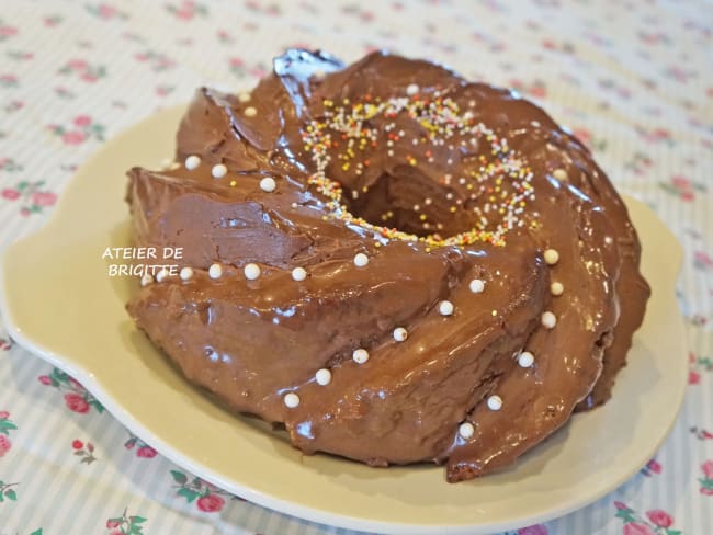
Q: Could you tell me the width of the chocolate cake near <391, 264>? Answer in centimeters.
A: 23.0
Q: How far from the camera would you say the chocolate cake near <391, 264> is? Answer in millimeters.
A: 465
